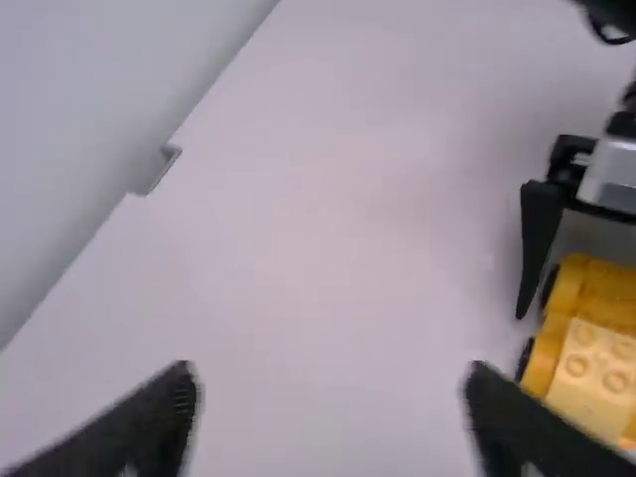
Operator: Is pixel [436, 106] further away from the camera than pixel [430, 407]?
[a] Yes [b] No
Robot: a
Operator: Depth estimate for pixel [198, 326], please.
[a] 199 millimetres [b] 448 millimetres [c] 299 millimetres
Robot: c
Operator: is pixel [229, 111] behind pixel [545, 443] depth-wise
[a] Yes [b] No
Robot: a
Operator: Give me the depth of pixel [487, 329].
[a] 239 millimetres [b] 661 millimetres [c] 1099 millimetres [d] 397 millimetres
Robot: a
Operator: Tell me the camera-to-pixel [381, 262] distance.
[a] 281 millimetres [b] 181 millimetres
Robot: a
